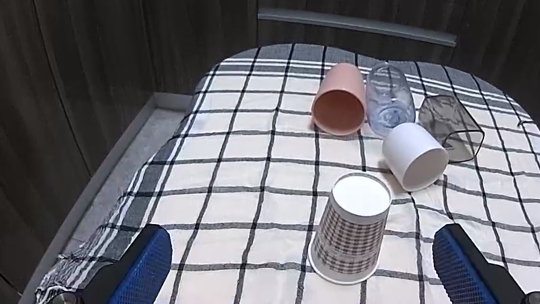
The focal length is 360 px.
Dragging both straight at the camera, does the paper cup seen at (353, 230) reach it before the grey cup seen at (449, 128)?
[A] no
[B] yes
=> [B] yes
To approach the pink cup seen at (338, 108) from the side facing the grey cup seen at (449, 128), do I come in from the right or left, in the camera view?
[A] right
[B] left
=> [A] right
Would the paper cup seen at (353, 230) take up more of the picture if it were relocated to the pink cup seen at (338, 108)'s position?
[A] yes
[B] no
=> [B] no
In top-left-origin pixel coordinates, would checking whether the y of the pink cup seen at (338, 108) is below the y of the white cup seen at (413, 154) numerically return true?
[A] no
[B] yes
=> [B] yes
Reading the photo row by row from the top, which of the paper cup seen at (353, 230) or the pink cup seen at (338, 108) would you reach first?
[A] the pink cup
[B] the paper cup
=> [A] the pink cup
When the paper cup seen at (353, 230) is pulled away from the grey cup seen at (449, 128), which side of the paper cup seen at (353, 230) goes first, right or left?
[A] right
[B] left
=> [B] left
